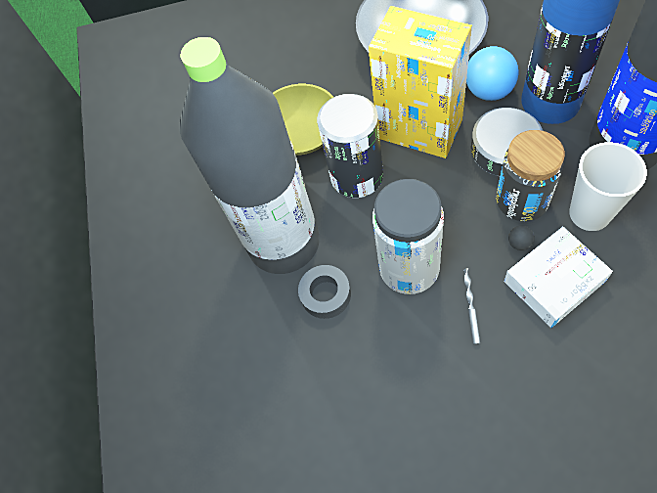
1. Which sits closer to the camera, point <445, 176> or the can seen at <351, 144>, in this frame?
can seen at <351, 144>
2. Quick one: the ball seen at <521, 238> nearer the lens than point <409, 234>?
no
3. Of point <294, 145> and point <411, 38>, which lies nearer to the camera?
point <411, 38>
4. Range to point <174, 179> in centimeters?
79.6
